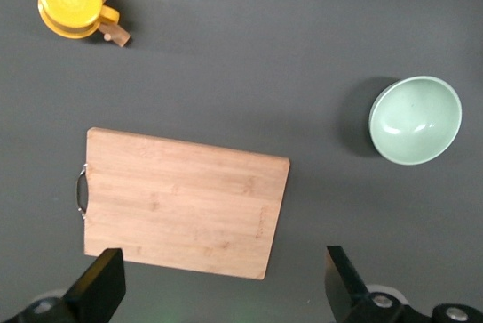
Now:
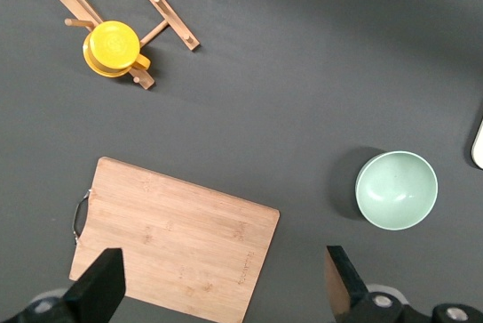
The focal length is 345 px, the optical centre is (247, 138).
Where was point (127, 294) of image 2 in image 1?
[145, 262]
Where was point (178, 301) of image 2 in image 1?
[197, 261]
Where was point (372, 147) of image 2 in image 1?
[384, 76]
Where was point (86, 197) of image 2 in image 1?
[83, 172]
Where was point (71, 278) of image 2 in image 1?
[86, 253]
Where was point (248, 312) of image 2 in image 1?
[270, 263]
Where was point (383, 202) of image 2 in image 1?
[400, 135]
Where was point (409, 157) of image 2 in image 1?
[427, 82]
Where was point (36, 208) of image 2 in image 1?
[35, 190]
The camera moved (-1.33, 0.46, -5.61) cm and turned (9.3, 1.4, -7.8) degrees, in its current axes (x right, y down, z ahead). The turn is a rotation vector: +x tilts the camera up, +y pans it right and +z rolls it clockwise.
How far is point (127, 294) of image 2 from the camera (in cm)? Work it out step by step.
Match in image 1: (145, 262)
Lens distortion: small
Without the rotation = (145, 262) rotated by (-9.3, -1.4, 7.8) degrees = (107, 314)
Parallax in x = 107 − 127 = -20 px
Pixels from centre = 107 − 247 = -140 px
Depth = (focal length × move right − pixels from centre × move ahead) ÷ parallax = (345 × (-1.33) − (-140) × (-5.61)) ÷ (-20) = (-458.85 − 785.4) ÷ (-20) = -1244.25 ÷ (-20) = 62.2 cm
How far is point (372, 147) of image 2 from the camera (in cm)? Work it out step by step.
Match in image 1: (384, 76)
Lens distortion: small
Without the rotation = (384, 76) rotated by (-9.3, -1.4, 7.8) degrees = (376, 151)
Parallax in x = 376 − 372 = 4 px, too small to triangulate
Estimated depth ≈ 61.0 cm
